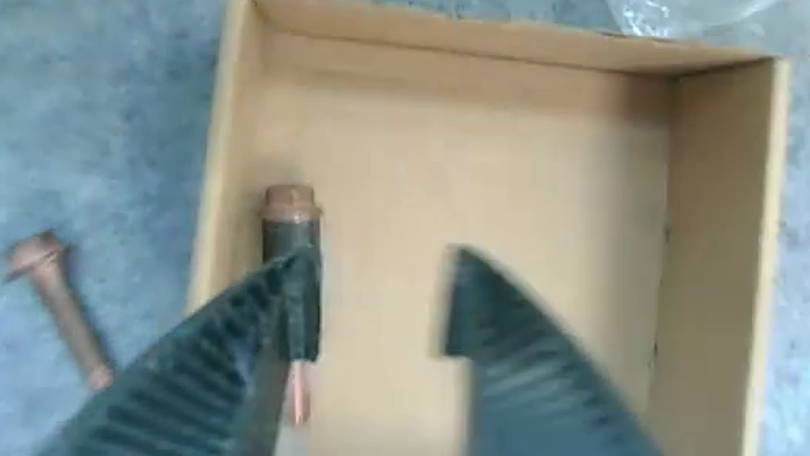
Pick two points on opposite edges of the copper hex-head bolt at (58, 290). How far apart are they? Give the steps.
Actual span ≈ 4.2 cm
Edge pixels: (22, 241), (103, 351)
Apparent span = √((103 - 22)² + (351 - 241)²) = 137 px
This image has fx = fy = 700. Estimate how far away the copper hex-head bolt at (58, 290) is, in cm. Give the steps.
Depth = focal length · actual span / apparent span = 700 · 4.2 / 137 = 21.5 cm
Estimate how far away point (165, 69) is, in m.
0.227
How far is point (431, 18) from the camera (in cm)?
18.4
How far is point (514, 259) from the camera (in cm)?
23.4
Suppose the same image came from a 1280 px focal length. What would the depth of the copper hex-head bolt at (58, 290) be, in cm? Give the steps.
Depth = focal length · actual span / apparent span = 1280 · 4.2 / 137 = 39.2 cm
